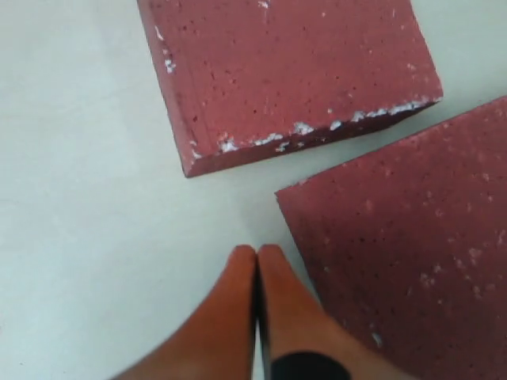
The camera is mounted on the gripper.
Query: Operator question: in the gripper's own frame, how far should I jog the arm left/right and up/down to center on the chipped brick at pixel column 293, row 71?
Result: 1.6cm right, 5.4cm up.
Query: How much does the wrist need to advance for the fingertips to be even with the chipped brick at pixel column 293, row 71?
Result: 7.1cm.
